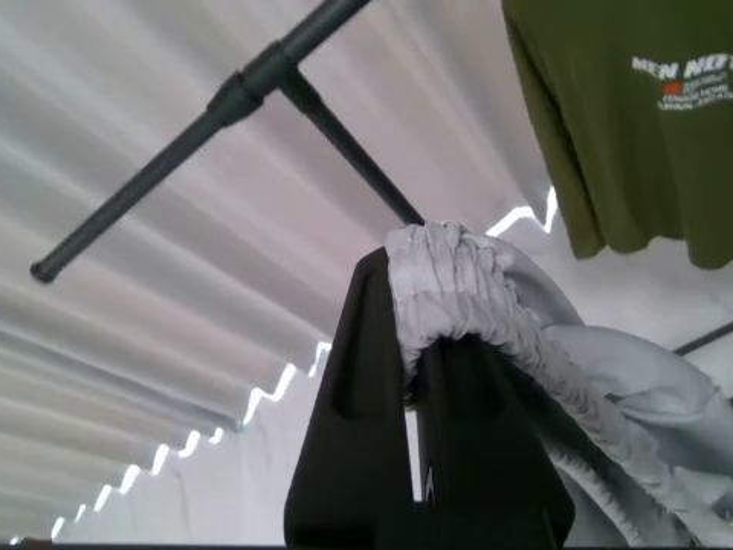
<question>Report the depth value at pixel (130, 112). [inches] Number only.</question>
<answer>41.5</answer>
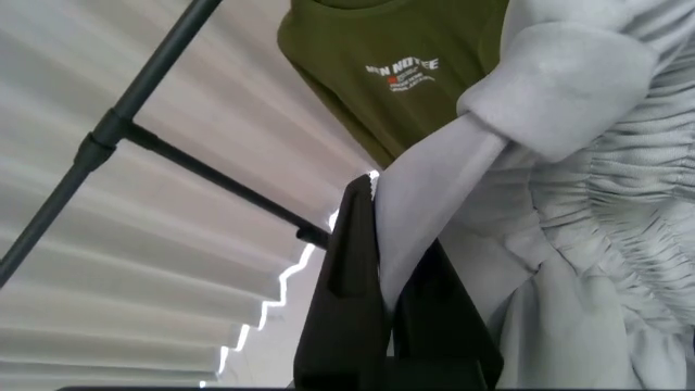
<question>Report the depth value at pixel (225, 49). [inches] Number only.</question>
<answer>42.6</answer>
